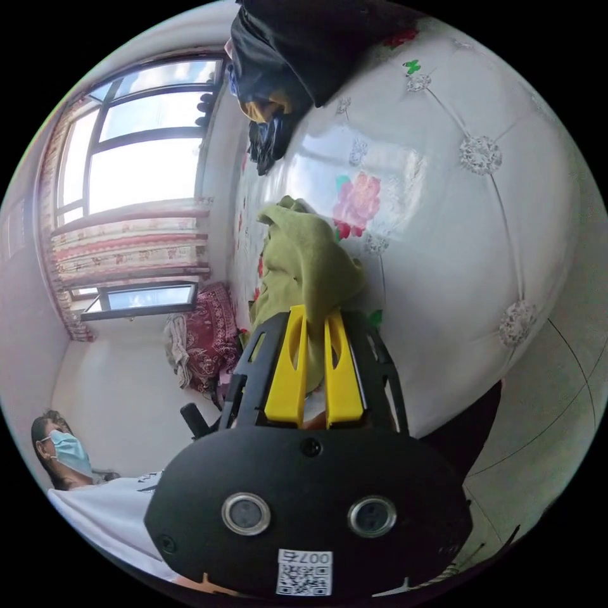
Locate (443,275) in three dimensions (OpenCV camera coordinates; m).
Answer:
(0.098, -0.025, 0.103)

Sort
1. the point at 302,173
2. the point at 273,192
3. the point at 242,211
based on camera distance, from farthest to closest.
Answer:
1. the point at 242,211
2. the point at 273,192
3. the point at 302,173

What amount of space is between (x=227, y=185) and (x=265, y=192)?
4.469 feet

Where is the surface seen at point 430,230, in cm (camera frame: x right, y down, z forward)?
(9.4, -6.1, 10.6)

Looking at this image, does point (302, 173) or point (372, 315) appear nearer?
point (372, 315)

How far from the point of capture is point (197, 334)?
148.2cm

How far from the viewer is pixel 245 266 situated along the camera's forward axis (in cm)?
91.5

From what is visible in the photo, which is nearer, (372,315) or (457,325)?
(457,325)

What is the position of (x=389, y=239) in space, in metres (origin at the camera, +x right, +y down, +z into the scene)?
(0.075, -0.064, 0.142)

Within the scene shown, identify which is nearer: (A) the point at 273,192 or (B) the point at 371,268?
(B) the point at 371,268

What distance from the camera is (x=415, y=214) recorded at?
11.5 centimetres

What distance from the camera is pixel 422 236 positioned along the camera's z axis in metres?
0.113

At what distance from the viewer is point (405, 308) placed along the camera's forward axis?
13.4 cm

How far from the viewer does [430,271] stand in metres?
0.111

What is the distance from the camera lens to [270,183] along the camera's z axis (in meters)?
0.462

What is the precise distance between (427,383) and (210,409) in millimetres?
1870

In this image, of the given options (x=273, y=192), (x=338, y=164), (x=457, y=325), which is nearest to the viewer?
(x=457, y=325)

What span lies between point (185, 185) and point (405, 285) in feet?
7.082

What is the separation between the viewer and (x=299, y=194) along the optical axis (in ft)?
0.958

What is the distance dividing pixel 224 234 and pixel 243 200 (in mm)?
842

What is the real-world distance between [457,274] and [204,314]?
1.942 metres

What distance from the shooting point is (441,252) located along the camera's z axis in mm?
102

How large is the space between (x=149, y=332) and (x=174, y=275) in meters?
0.815
